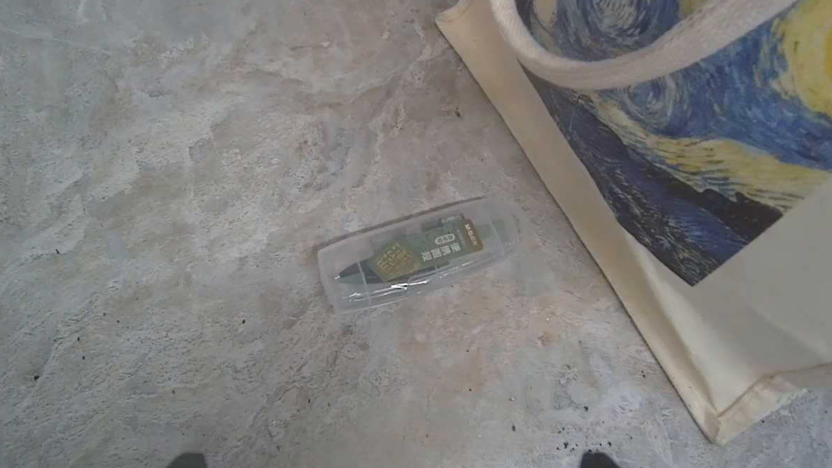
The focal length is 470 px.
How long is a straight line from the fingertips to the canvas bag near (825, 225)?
18.2 cm

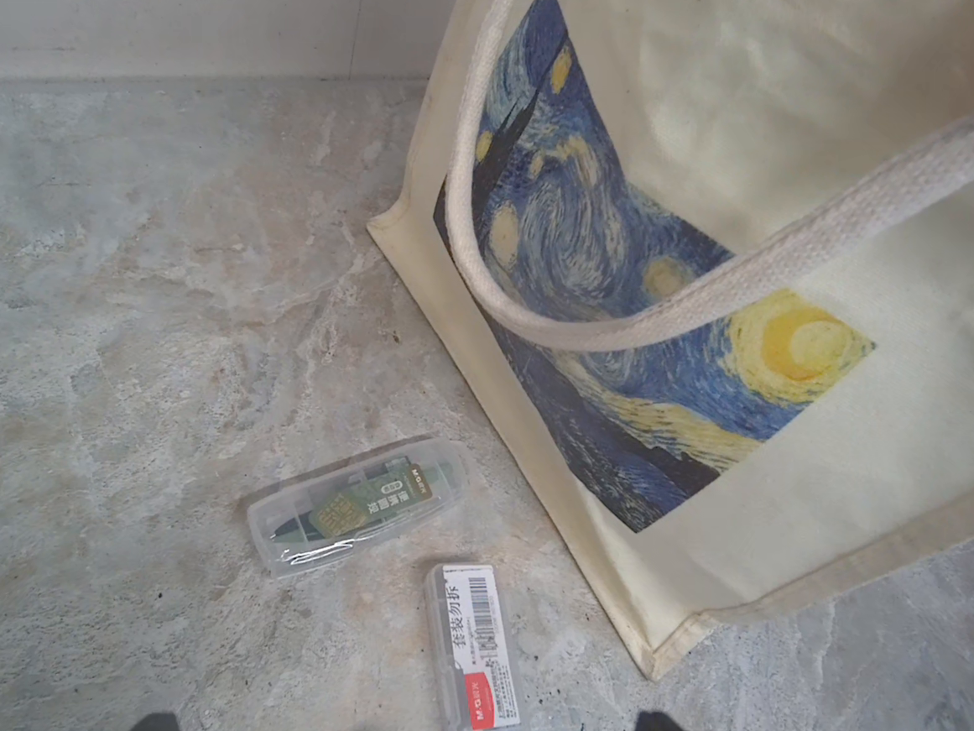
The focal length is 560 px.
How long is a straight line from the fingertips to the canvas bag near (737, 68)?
18.7 cm

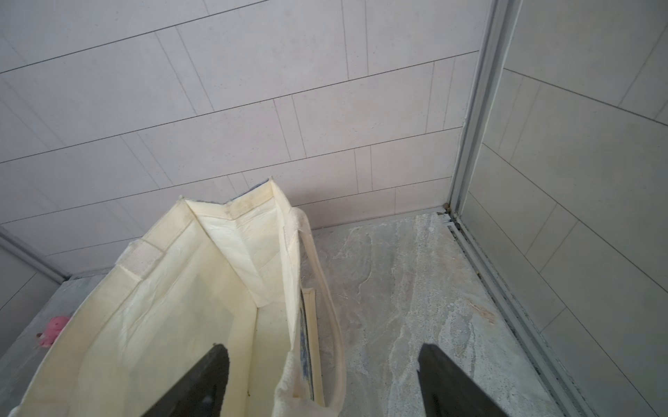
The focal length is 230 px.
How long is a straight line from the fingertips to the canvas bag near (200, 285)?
32.3 cm

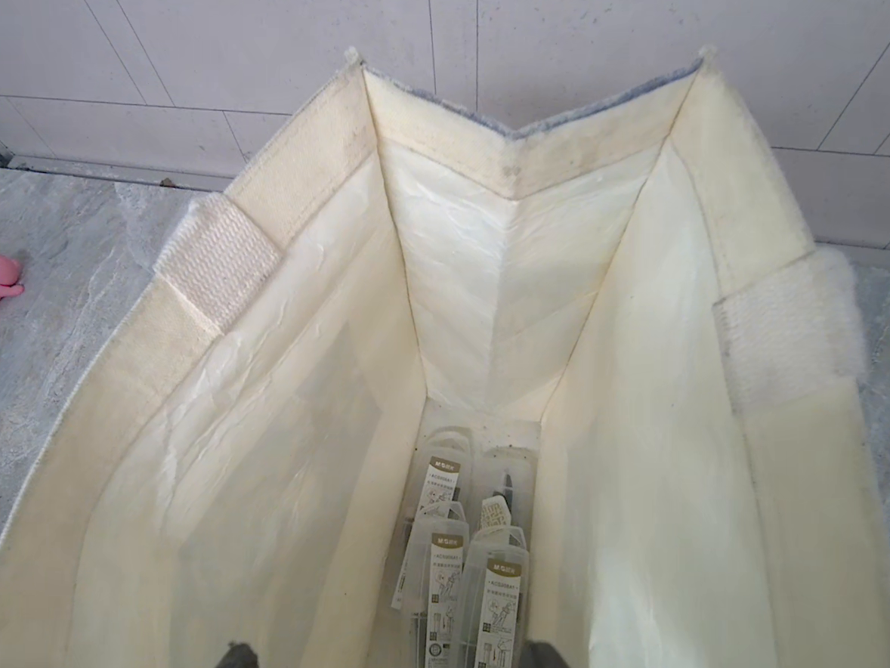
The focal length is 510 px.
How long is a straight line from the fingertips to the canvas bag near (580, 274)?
21.7 cm

